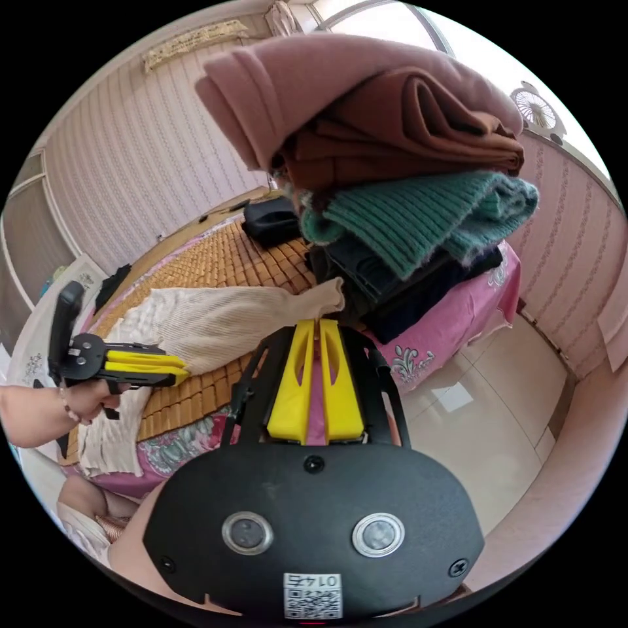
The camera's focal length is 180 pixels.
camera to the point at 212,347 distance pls The distance from the camera to the point at 212,347 is 281 mm.
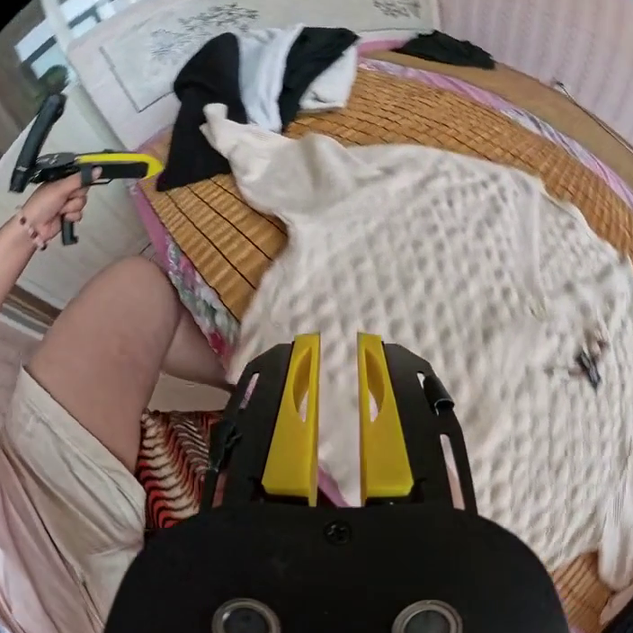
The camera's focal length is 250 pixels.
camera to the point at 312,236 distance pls The distance from the camera to the point at 312,236 is 297 mm.
